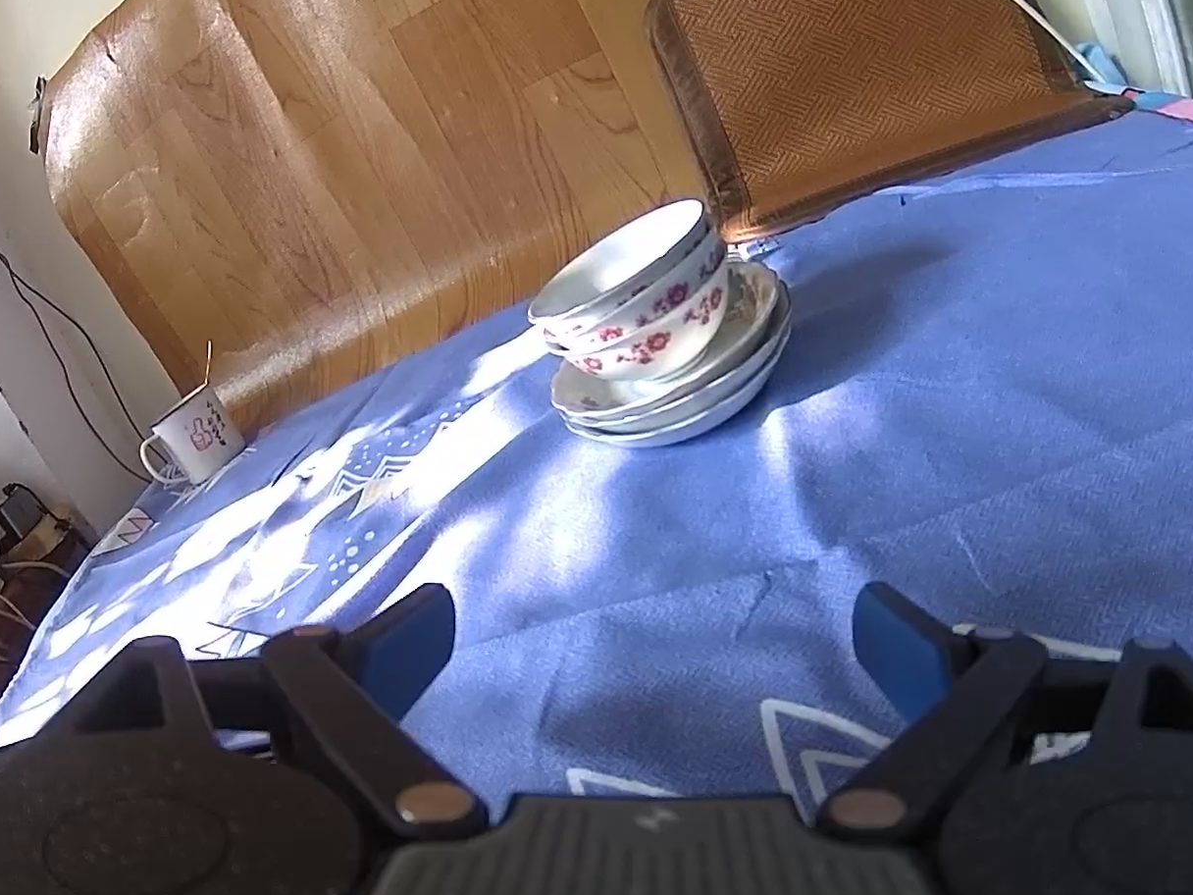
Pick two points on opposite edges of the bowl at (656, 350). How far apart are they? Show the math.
Real size ≈ 6.4 cm
Opposite edges: (596, 376), (728, 298)
Apparent size = √((728 - 596)² + (376 - 298)²) = 153 px
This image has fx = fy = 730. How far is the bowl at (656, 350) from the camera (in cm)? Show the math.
Depth = focal length · real size / apparent size = 730 · 6.4 / 153 = 30.5 cm
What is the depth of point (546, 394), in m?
0.417
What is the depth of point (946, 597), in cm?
19.3
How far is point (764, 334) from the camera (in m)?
0.295
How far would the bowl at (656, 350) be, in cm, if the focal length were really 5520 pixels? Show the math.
Depth = focal length · real size / apparent size = 5520 · 6.4 / 153 = 230.9 cm
